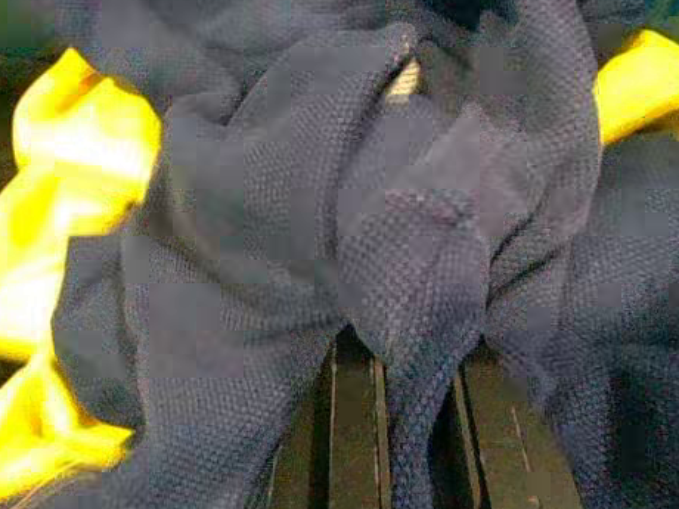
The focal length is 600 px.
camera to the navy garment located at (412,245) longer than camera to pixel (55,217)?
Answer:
no
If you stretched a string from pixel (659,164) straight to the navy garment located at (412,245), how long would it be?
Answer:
Around 2.7 inches.
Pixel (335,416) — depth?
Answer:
I'd estimate 3.0 inches.
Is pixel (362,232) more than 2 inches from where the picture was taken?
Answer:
yes
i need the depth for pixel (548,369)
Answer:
The depth is 4.1 inches.
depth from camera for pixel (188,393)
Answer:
About 4.0 inches from the camera.
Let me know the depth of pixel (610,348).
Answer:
4.1 inches.
